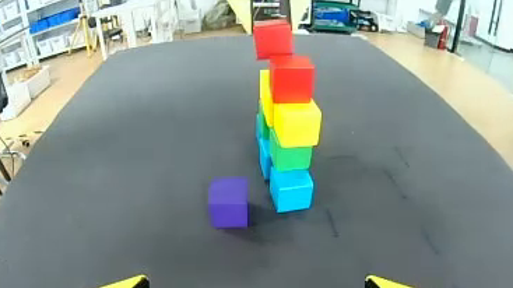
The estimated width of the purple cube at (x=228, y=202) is 0.03 m.
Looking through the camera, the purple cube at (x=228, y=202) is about 0.23 m away.
